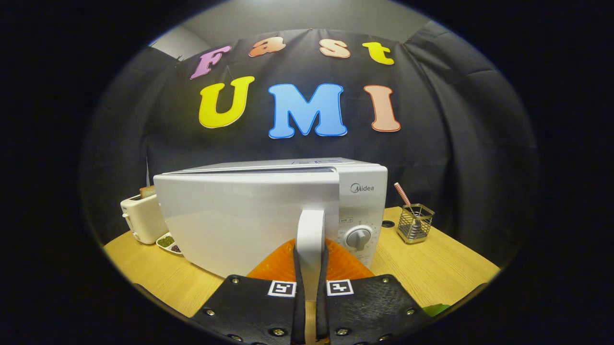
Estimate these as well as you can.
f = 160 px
the point at x=399, y=248 behind the white microwave located at x=268, y=211 (depth):
7.2 in
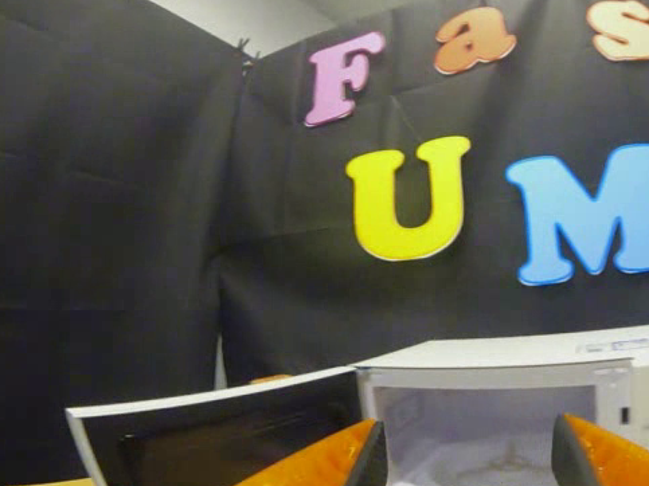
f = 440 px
the point at x=504, y=283 behind the point at x=552, y=349 (depth):
14.5 in
